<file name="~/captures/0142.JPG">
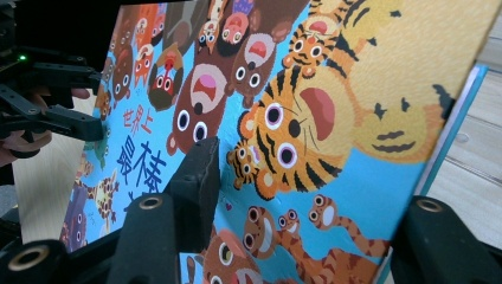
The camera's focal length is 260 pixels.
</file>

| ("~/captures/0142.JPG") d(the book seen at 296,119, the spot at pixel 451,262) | 2.0in. |
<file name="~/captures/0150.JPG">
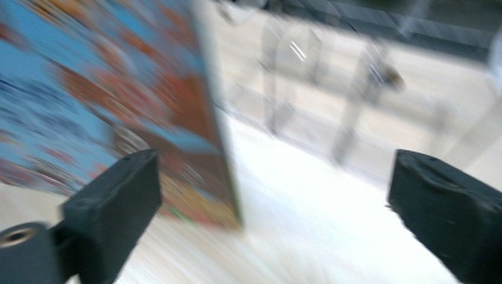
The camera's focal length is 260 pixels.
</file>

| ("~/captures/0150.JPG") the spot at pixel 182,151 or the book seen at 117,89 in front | The book seen at 117,89. |
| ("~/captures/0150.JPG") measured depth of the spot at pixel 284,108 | 13.0in. |
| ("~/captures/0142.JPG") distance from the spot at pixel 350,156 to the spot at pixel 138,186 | 5.8in. |
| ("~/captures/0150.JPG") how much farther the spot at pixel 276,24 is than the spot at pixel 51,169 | 9.4in. |
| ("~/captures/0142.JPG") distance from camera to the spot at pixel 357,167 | 2.7in. |
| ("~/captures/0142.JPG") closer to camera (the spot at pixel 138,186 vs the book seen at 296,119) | The book seen at 296,119. |
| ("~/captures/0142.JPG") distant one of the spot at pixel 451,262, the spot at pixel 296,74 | The spot at pixel 296,74. |
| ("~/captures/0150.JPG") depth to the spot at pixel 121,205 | 2.5in. |
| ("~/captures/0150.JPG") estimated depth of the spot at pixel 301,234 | 9.0in. |
